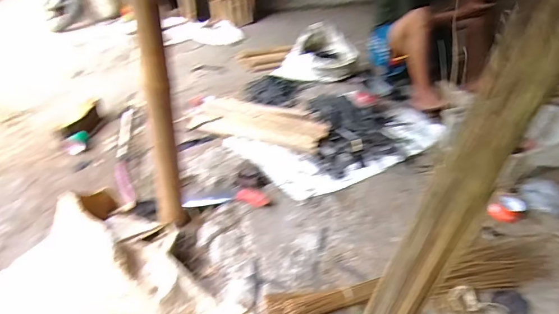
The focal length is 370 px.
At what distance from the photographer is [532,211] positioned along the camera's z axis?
3.932 feet

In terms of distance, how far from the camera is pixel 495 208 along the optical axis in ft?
3.962

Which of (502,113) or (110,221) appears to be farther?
(110,221)

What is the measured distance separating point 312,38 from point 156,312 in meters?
1.545

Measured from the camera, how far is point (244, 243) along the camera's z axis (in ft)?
3.541

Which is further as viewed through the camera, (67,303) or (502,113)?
(67,303)

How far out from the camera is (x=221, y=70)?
7.138ft

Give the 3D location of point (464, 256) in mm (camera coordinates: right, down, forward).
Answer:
(480, 258, 965)

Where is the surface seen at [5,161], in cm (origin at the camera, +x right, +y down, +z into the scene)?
(-115.2, 2.0, 156.9)

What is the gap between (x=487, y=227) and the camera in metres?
1.139

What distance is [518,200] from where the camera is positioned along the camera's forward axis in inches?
47.05

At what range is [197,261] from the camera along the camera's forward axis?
1066 mm

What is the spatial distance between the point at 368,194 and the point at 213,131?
70.2cm

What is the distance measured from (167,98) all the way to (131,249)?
1.296ft

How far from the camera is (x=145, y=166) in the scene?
142.3cm

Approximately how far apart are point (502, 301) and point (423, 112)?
94.5 cm

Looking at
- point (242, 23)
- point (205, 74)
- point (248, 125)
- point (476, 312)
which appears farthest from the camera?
point (242, 23)

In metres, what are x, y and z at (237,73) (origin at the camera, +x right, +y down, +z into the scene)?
(-0.250, -0.491, 2.195)

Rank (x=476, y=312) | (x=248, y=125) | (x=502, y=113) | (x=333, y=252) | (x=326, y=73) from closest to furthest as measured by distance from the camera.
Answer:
(x=502, y=113), (x=476, y=312), (x=333, y=252), (x=248, y=125), (x=326, y=73)

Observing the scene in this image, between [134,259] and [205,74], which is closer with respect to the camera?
[134,259]

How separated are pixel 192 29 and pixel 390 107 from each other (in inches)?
58.99

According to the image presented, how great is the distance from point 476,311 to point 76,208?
104.1cm

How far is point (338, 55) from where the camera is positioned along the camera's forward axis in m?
1.905
